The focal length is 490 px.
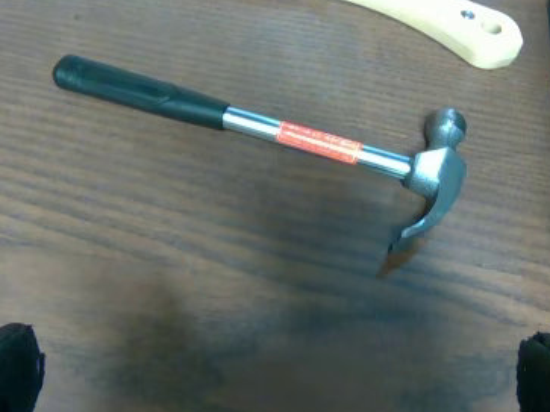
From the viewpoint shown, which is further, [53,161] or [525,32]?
[525,32]

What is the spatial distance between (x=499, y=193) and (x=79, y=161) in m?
0.179

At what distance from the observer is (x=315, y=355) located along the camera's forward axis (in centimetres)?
17.6

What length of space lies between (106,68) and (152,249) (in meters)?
0.087

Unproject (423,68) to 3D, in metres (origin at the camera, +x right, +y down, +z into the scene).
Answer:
(0.072, -0.067, 0.236)

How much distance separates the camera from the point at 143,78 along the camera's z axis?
0.711ft

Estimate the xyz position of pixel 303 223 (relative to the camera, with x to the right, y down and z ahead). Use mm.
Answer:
(12, 7, 198)

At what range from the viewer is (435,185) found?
0.632ft

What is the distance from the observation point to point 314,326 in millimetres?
181

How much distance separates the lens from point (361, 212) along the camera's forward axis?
7.91 inches

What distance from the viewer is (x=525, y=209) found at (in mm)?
204

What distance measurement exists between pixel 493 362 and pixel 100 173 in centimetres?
16.9

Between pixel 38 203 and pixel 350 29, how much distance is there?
0.549 feet

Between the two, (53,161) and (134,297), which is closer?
(134,297)

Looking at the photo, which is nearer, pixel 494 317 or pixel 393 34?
pixel 494 317

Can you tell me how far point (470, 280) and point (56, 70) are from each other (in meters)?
0.197

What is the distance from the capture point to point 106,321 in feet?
0.590

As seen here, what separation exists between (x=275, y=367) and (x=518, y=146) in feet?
0.474

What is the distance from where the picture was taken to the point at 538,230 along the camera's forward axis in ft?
0.656

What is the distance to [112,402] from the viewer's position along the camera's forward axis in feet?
0.553

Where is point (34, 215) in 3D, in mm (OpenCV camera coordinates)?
(-96, 4, 197)

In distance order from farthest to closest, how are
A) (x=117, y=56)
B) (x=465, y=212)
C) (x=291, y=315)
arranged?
(x=117, y=56) → (x=465, y=212) → (x=291, y=315)

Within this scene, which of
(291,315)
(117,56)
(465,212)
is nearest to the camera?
(291,315)
